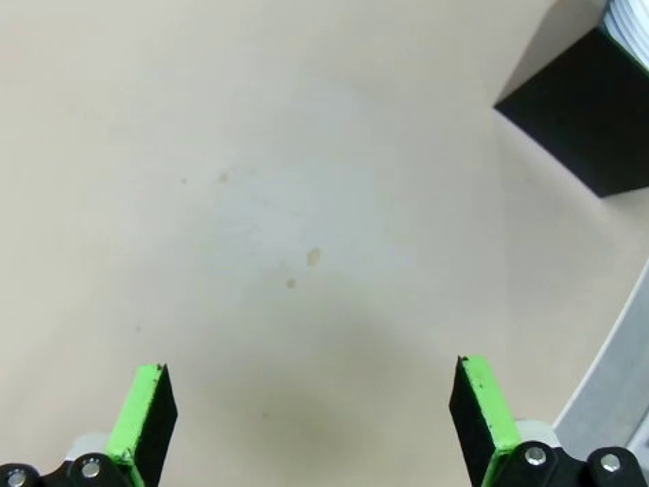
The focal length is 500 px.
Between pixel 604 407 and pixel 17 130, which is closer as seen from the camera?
pixel 17 130

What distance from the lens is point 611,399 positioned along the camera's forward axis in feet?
3.44

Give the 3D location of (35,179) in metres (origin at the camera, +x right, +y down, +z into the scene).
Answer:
(-0.205, -0.046, 0.313)

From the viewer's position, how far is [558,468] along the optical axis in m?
0.09

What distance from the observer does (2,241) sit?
0.31 m

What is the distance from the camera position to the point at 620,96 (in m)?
0.23

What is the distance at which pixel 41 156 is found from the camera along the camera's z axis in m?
0.32

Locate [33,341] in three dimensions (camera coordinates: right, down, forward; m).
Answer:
(-0.205, 0.070, 0.308)

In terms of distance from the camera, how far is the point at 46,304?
0.31m

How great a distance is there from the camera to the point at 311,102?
0.33 metres

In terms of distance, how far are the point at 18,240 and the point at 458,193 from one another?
0.31 m

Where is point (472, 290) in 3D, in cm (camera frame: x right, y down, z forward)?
(10.2, 3.2, 33.3)

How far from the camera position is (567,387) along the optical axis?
0.34m

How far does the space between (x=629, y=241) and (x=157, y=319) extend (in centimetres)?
35.6

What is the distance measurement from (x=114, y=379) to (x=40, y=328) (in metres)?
0.07

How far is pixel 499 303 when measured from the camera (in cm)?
33.4

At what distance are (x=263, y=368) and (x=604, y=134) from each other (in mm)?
265

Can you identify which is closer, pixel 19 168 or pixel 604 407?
pixel 19 168

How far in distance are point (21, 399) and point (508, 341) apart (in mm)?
353

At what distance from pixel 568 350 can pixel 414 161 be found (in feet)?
0.59
